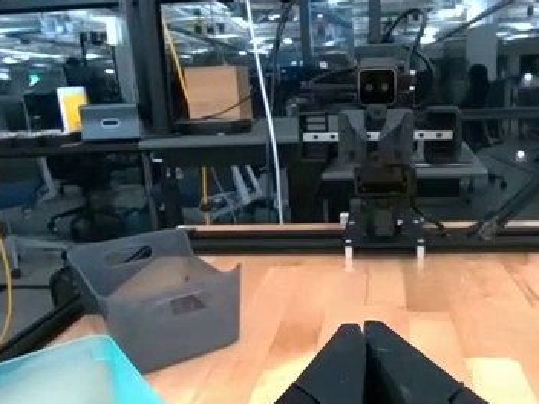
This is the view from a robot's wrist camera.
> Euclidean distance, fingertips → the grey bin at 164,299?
The grey bin at 164,299 lies roughly 37.0 cm from the fingertips.
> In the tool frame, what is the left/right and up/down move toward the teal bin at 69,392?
In the gripper's own frame, pointing the fingers straight at the teal bin at 69,392 calls for a shift of 20.7 cm to the left and 17.7 cm down.
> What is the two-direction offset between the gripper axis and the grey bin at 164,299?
The sideways and vertical offset from the gripper's axis to the grey bin at 164,299 is 14.9 cm to the left and 13.1 cm down.
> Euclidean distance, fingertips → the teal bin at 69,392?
The teal bin at 69,392 lies roughly 35.9 cm from the fingertips.
